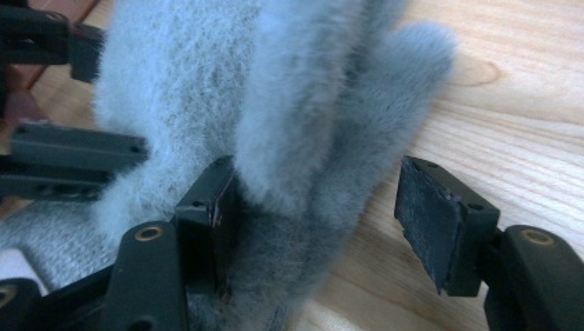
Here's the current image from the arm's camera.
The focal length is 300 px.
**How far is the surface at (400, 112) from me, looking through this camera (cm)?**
about 10 centimetres

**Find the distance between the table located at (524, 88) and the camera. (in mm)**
about 116 millimetres

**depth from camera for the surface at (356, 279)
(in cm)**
about 11 centimetres

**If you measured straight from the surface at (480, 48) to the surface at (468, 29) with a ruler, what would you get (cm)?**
about 1 centimetre

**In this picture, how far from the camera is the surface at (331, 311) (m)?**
about 0.11 metres

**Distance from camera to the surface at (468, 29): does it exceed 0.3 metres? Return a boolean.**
false

